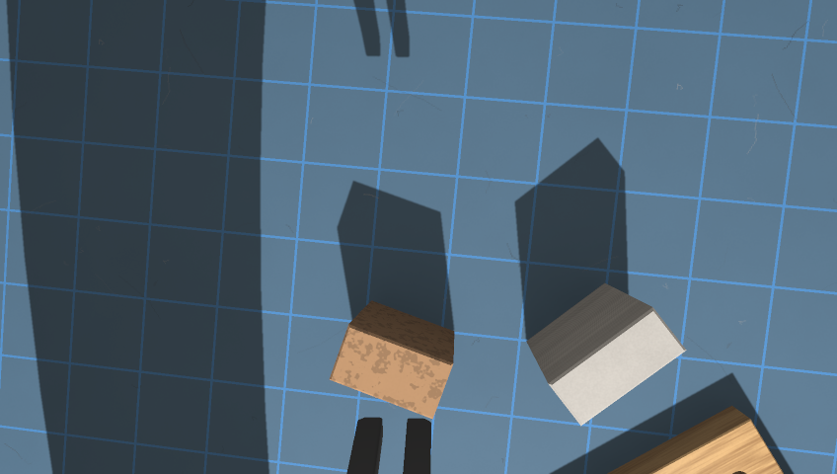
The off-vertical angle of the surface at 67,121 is 90°.
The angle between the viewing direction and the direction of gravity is 5°.
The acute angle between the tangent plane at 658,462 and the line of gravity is 1°.
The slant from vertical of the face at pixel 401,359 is 90°.
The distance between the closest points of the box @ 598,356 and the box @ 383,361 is 3.1cm.
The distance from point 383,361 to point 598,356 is 7.2cm.
